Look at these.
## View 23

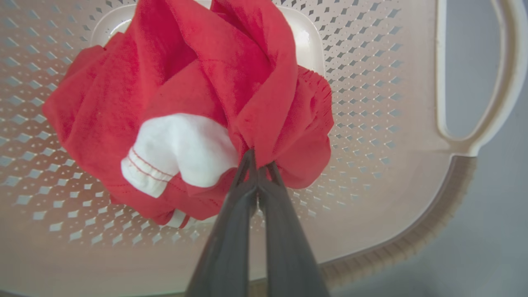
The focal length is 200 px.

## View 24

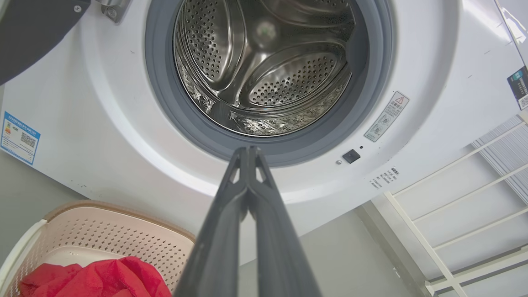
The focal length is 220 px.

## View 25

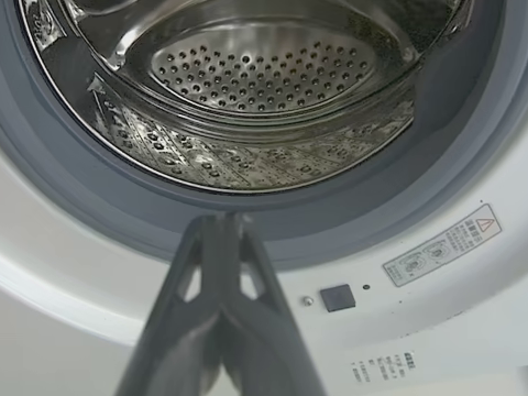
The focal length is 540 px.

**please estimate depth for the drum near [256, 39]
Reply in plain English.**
That's 69.8 centimetres.

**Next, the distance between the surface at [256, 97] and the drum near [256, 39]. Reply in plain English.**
About 8.1 centimetres.

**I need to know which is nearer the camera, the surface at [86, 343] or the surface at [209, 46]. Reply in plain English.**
The surface at [86, 343] is nearer the lens.

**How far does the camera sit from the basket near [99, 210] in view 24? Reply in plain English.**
38.4 centimetres.

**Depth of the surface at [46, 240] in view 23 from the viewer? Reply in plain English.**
Maybe 11.8 centimetres.

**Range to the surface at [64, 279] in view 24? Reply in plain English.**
The depth is 32.9 centimetres.

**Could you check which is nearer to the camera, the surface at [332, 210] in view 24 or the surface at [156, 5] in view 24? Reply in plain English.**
That's the surface at [156, 5] in view 24.

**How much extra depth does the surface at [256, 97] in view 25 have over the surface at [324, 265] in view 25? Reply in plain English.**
The gap is 34.2 centimetres.

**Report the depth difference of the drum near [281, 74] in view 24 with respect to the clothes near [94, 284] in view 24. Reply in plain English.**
It's 35.8 centimetres deeper.

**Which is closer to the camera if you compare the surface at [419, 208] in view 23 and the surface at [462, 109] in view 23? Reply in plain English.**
The surface at [419, 208] in view 23 is closest.

